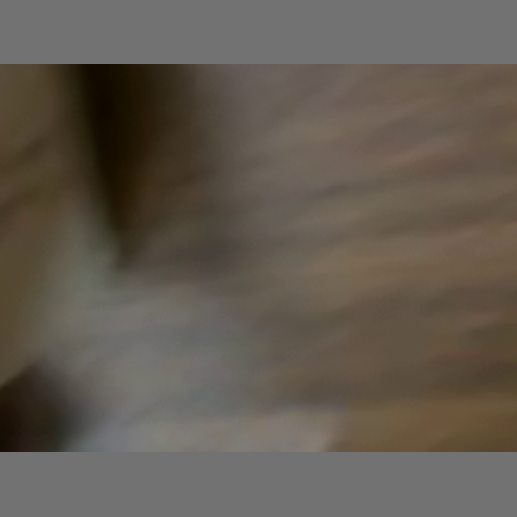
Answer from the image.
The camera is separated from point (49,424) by 10 centimetres.
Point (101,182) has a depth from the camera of 9 centimetres.
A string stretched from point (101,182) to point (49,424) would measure 3 centimetres.
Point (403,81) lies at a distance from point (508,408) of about 4 centimetres.
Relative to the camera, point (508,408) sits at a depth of 8 centimetres.
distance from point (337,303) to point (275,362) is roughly 1 centimetre
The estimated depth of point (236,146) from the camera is 8 centimetres.
